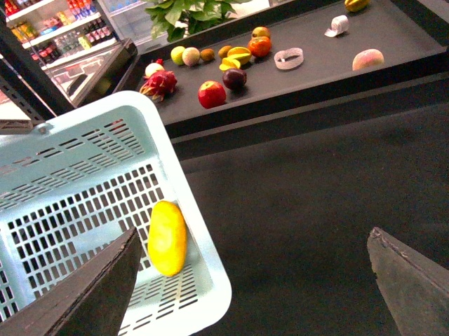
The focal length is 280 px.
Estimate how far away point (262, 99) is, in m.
0.77
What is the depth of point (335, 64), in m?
0.89
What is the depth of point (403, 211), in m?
0.50
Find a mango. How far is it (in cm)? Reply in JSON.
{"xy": [167, 239], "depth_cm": 43.4}
